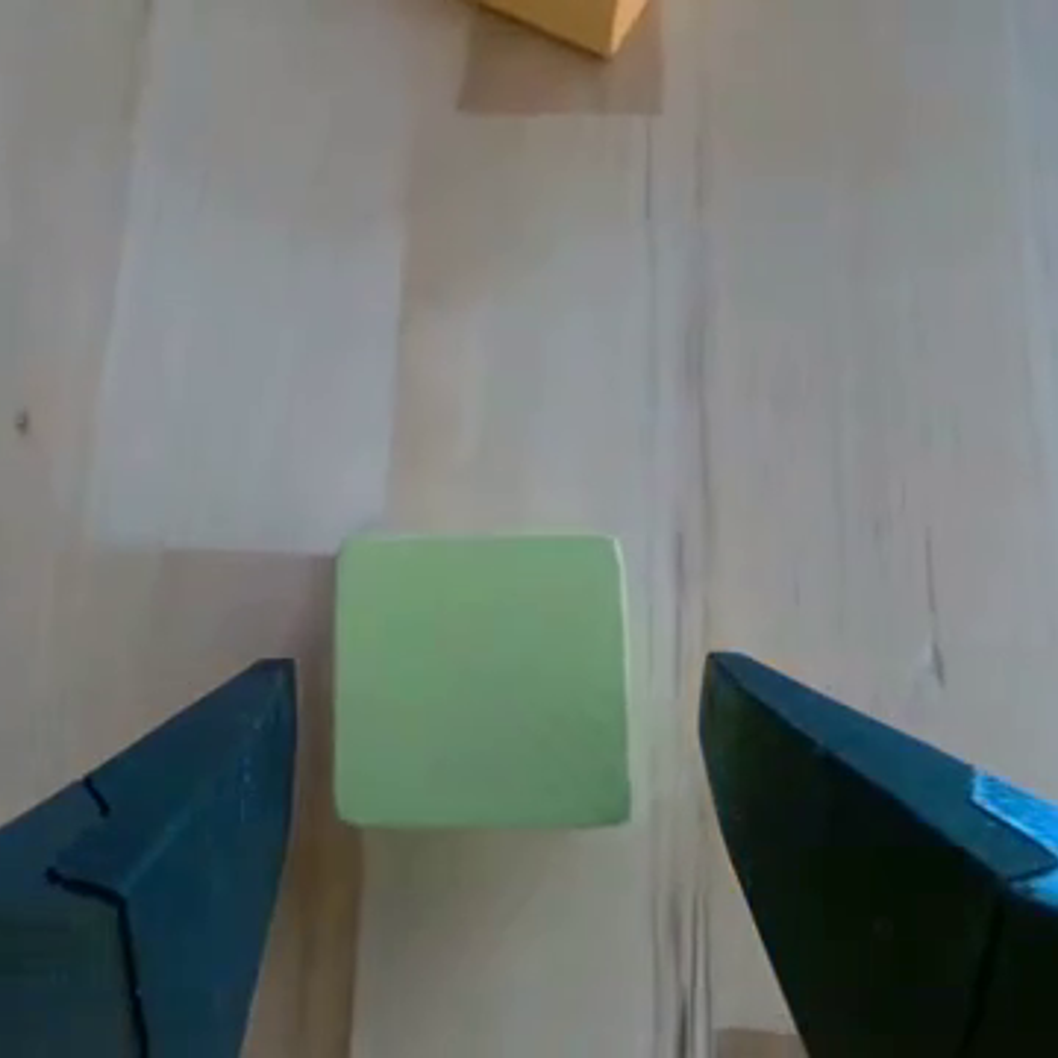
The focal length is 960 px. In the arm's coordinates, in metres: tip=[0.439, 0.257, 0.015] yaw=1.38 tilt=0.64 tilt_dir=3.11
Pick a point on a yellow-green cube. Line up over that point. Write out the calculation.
Yellow-green cube: pixel (483, 683)
Going straight down, the gripper lands at: (507, 692)
Gap right in the picture ~ -0.002 m
Gap up in the picture ~ 0.000 m
Picture right, in the arm's axes = (cos(yaw), sin(yaw)) = (cos(1.38), sin(1.38)) = (0.190, 0.982)
Picture up, in the arm's axes = (-sin(yaw), cos(yaw)) = (-0.982, 0.190)
Move = gap right * picture right + gap up * picture up = -0.002 * (0.190, 0.982) + 0.000 * (-0.982, 0.190) = (0.000, -0.002) m
Target = tip + move = (0.439, 0.257) + (0.000, -0.002) = (0.439, 0.255) m
Length of the move = sqrt(0.000**2 + (-0.002)**2) = 0.002 m
Already lined up (within 0.02 m)? 0.002 < 0.02, so yes
